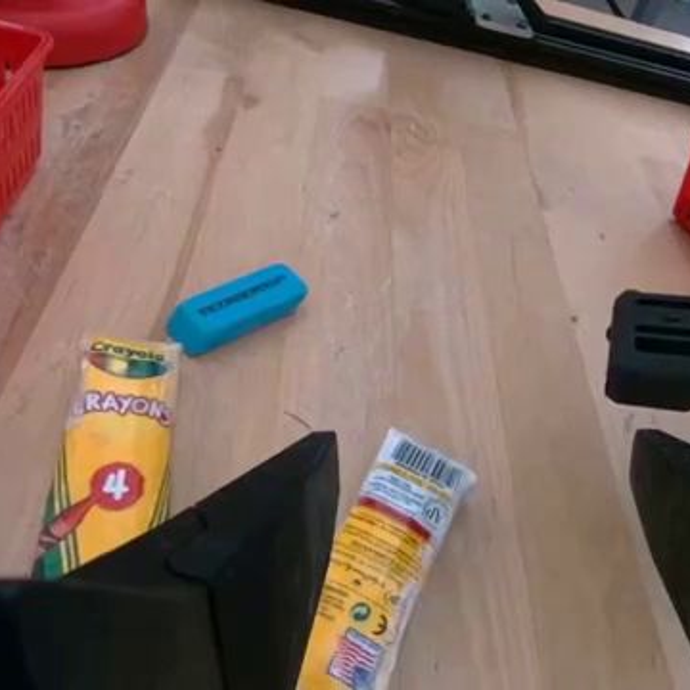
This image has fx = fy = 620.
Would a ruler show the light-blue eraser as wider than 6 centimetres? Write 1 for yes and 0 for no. 0
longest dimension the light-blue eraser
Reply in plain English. It measures roughly 6 centimetres.
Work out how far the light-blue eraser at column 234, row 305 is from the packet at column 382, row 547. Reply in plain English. Just about 12 centimetres.
